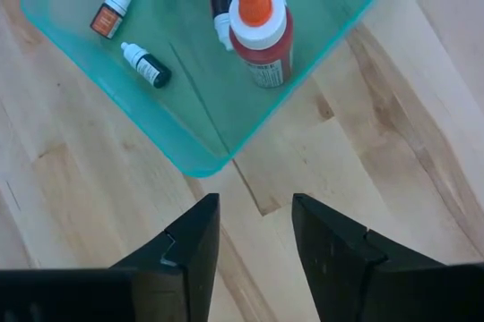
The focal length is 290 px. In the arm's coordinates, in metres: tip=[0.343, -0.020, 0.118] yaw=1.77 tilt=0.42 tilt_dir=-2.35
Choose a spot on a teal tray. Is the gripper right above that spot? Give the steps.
Teal tray: pixel (217, 106)
Going straight down, the gripper lands at: (287, 181)
Offset right in the image ≈ -0.057 m
Offset up in the image ≈ 0.061 m
Image right, in the arm's axes = (cos(yaw), sin(yaw)) = (cos(1.77), sin(1.77)) = (-0.198, 0.980)
Image up, in the arm's axes = (-sin(yaw), cos(yaw)) = (-0.980, -0.198)
Move = offset right * image right + offset up * image up = -0.057 * (-0.198, 0.980) + 0.061 * (-0.980, -0.198) = (-0.048, -0.068) m
Target = tip + move = (0.343, -0.020) + (-0.048, -0.068) = (0.295, -0.088) m
Distance to move = sqrt((-0.048)^2 + (-0.068)^2) = 0.083 m
Lined up (within 0.02 m)? 0.083 >= 0.02, so no
